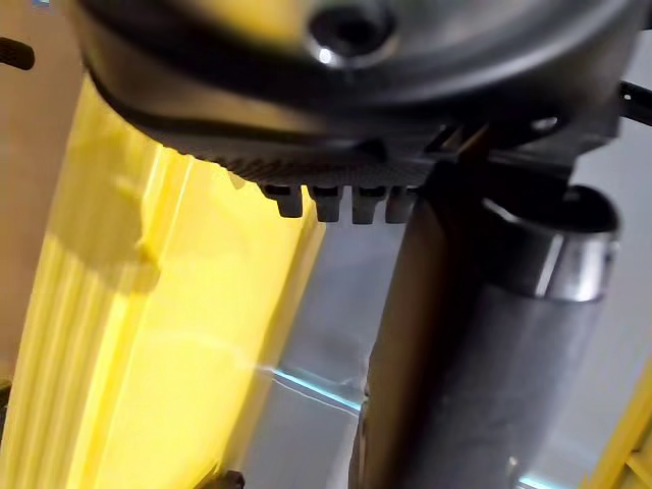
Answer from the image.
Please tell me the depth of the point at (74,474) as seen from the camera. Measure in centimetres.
~13.6 centimeters.
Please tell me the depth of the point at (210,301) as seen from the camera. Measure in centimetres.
~18.7 centimeters.
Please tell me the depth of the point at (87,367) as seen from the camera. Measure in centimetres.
~12.7 centimeters.
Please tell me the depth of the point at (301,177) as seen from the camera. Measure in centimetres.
~7.8 centimeters.
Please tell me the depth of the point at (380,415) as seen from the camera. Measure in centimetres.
~6.6 centimeters.
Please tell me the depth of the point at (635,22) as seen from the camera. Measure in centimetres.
~4.1 centimeters.
